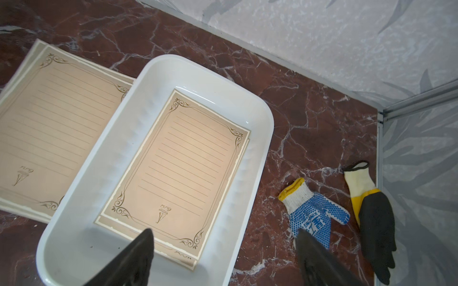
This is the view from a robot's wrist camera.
the paper at pixel (x=170, y=190) forward separation from fingertips along the tool axis: 173 mm
the blue-dotted glove left/right from fingers: right by 187 mm
fingertip-to-paper at pixel (x=170, y=190) lateral offset: left by 102 mm
